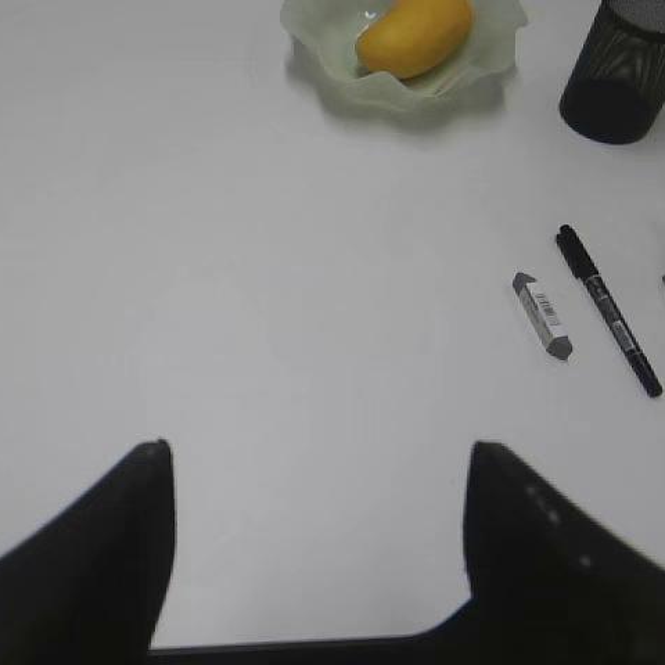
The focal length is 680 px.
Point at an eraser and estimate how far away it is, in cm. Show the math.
Pixel: (541, 313)
Edge pixels: (519, 271), (566, 361)
Size in pixels = √((566 - 519)² + (361 - 271)²) = 102 px
Real size ≈ 6.7 cm
Depth = focal length × real size / size in pixels = 680 × 6.7 / 102 = 44.7 cm
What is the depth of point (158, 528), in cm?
10.8
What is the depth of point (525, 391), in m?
0.427
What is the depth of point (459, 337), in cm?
44.9
